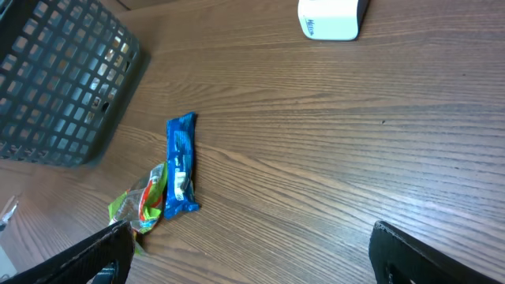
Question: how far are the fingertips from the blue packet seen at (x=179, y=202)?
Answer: That's about 33.4 cm.

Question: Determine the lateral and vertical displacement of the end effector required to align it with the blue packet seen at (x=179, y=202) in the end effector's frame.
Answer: It's 11.3 cm left and 18.5 cm down.

